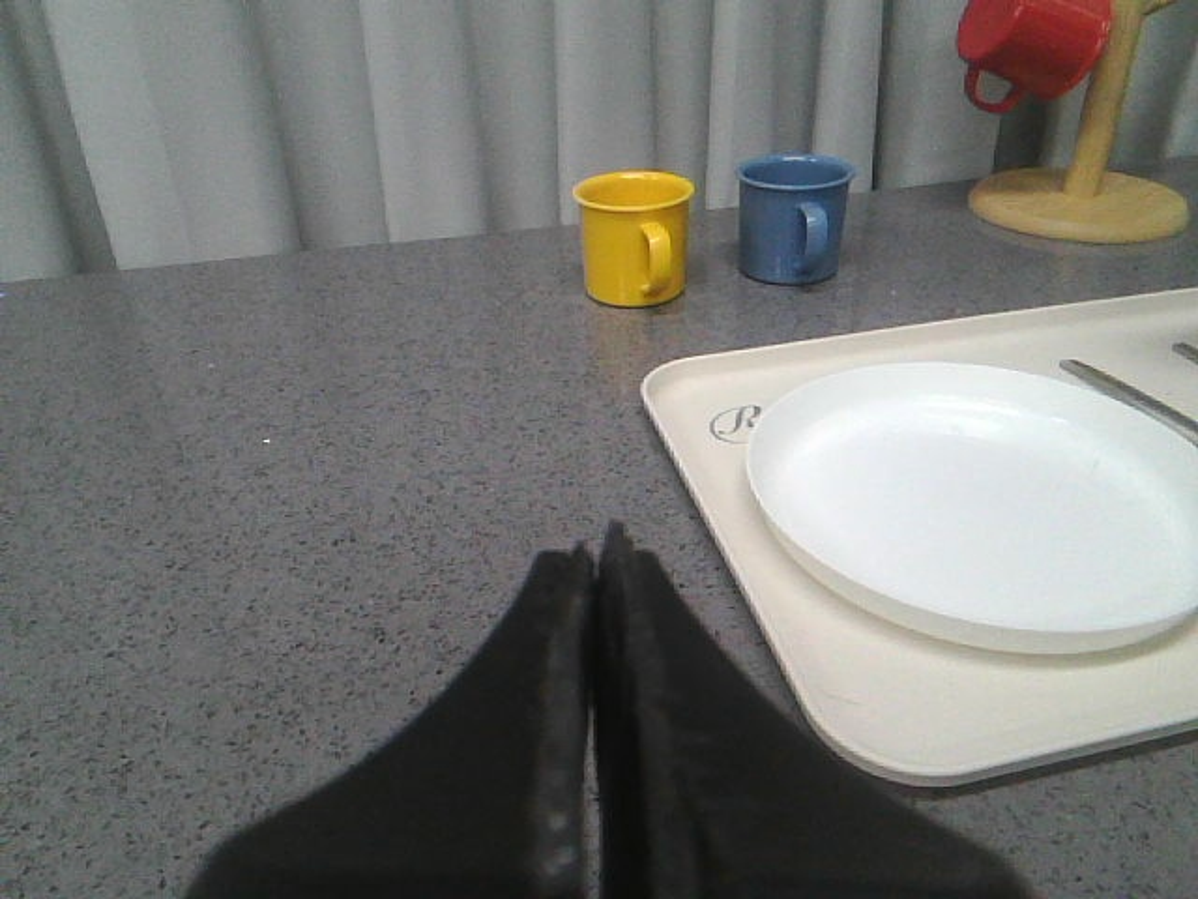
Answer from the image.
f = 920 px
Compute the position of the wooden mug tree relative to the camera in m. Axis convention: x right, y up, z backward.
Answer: (0.369, 0.152, -0.696)
